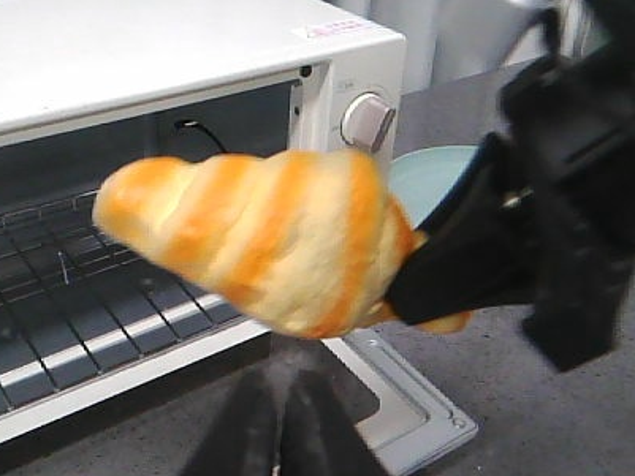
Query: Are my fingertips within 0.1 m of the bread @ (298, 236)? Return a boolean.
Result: False
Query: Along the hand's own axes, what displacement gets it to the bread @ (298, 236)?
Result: Right: 0.008 m / down: 0.035 m / forward: 0.156 m
